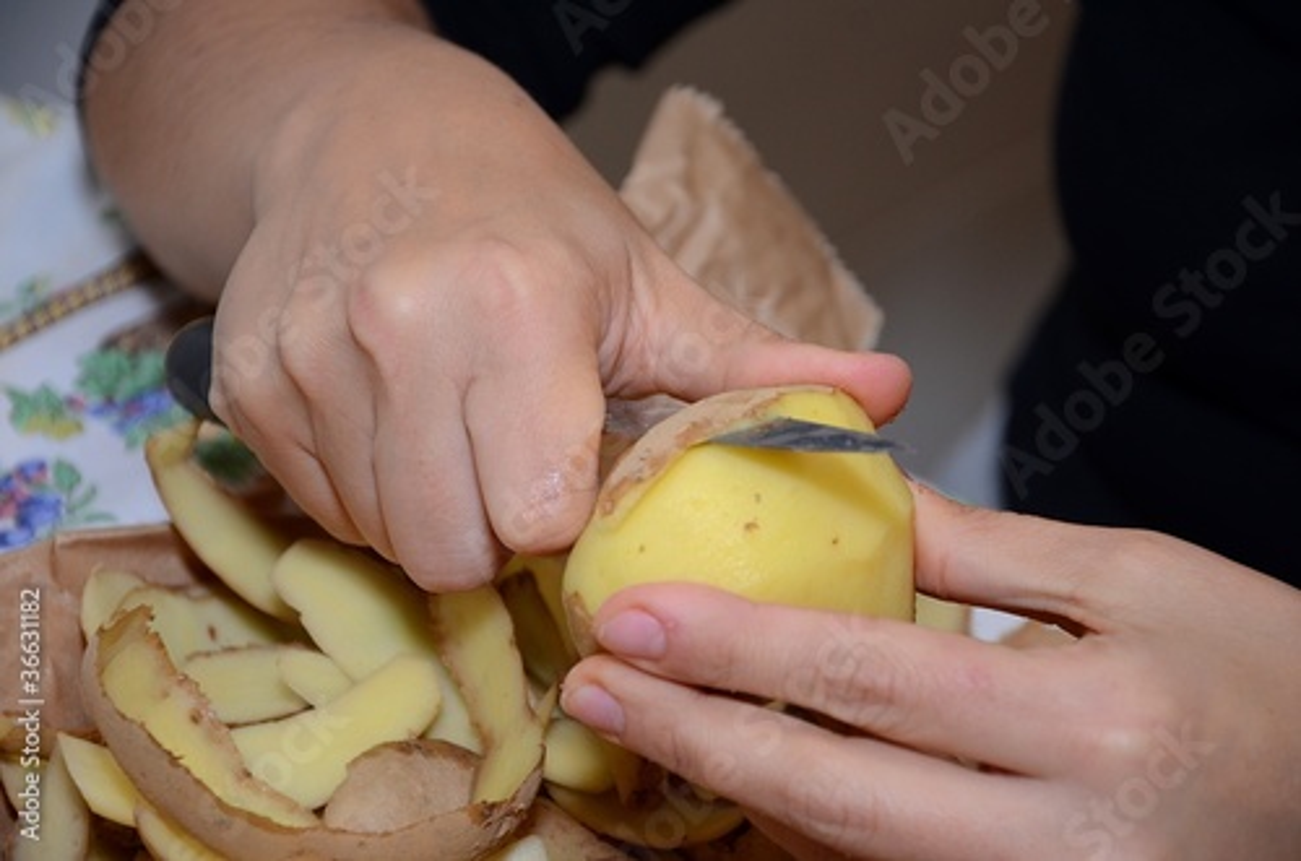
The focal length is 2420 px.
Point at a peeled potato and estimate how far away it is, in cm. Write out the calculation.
Position in the image: (750, 516)
Endpoints: (586, 526), (912, 508)
Size in pixels = sqrt((912 - 586)^2 + (526 - 508)^2) = 326 px
True size: about 6.3 cm
Depth = focal length * true size / size in pixels = 2420 * 6.3 / 326 = 46.8 cm
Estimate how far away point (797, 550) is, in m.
0.467
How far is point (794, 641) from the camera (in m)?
0.447
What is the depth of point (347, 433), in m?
0.522
